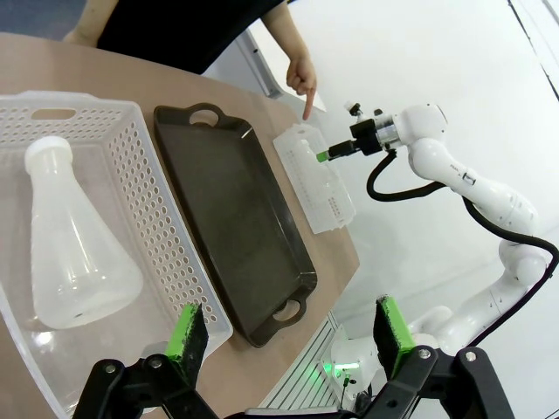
camera distance: the dark brown handled tray at pixel (236, 227) less than pixel (247, 398)?
Nope

From the camera, how far is pixel (79, 127)? A rough figure will do.
294 millimetres

Tell me how far it is between the dark brown handled tray at pixel (236, 227) and pixel (123, 122). A rough figure will do.
261 millimetres

dist pixel (467, 238) to pixel (158, 113)? A rough figure will do.
1677 millimetres

Give the 3D distance separating pixel (324, 250) and pixel (247, 398). A rough figure will do.
477 millimetres

What's the distance to pixel (158, 113) from the camera position? A rough figure will do.
435 millimetres

How far back from the lens is pixel (324, 250)? A rough figure will do.
814 millimetres

